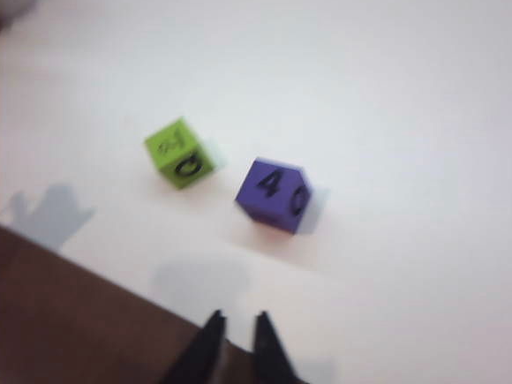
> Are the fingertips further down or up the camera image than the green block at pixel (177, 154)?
down
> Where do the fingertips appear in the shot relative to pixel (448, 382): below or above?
above
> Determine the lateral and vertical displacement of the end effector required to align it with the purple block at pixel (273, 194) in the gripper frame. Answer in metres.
0.002 to the left, then 0.125 down
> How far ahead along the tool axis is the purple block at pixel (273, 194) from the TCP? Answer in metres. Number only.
0.235
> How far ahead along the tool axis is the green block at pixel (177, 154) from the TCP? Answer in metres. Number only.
0.303
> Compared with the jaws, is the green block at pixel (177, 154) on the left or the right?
left
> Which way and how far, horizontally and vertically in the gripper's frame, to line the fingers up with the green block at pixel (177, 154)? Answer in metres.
0.104 to the left, then 0.123 down
